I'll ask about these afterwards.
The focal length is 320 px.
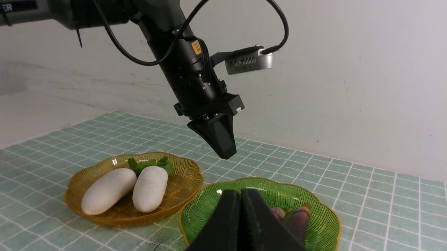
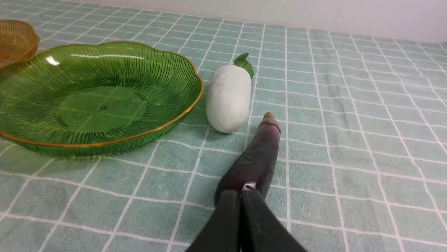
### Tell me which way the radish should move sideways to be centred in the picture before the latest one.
right

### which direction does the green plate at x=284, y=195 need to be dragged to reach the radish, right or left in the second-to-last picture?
left

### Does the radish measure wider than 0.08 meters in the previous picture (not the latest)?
no

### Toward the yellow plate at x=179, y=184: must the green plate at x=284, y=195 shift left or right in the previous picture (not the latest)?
left

